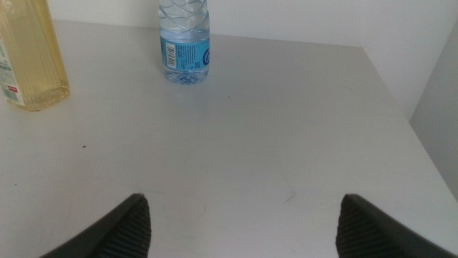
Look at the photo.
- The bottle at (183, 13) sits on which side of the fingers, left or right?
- Going by the photo, left.
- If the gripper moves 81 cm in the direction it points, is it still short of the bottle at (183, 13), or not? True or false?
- False
